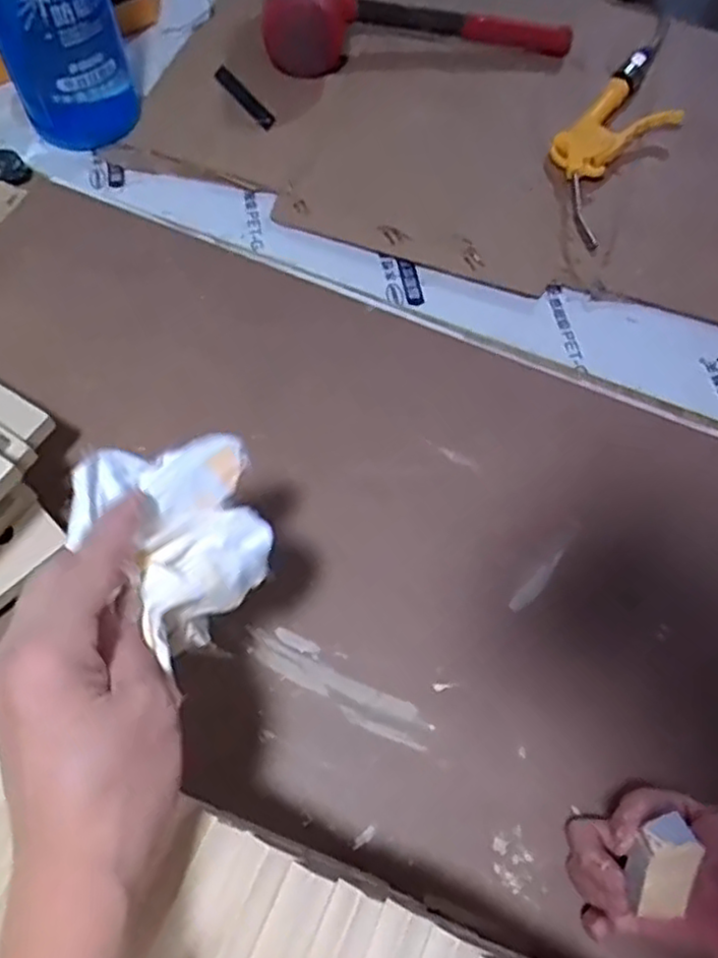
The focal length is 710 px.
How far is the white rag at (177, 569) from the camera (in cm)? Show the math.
Endpoints: (74, 467), (209, 643)
True span ≈ 9.9 cm
Apparent span = √((209 − 74)² + (643 − 467)²) = 222 px
Depth = focal length × true span ÷ apparent span = 710 × 9.9 ÷ 222 = 31.7 cm
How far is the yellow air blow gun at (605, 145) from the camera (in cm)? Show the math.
Endpoints: (657, 36), (589, 250)
True span ≈ 21.5 cm
Apparent span = √((657 − 589)² + (250 − 36)²) = 225 px
Depth = focal length × true span ÷ apparent span = 710 × 21.5 ÷ 225 = 67.8 cm
